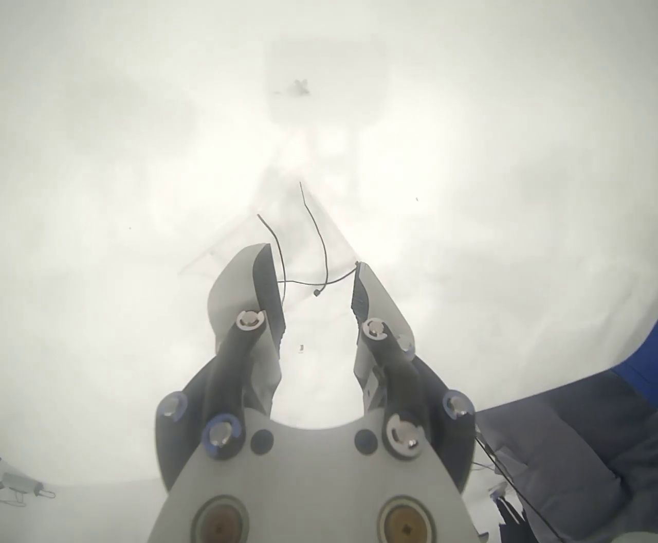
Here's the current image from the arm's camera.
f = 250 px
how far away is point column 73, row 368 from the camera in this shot 22.2 centimeters or so.
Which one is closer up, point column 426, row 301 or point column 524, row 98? It's point column 524, row 98.
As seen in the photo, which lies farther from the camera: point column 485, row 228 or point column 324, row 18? point column 485, row 228
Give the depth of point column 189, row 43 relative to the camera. Its depth is about 12.4 centimeters.
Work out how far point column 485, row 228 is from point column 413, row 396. Around 18.6 centimeters, point to point.
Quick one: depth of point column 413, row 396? Roughly 6.9 centimeters.
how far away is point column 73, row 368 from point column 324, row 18 I'd say 34.8 centimeters.
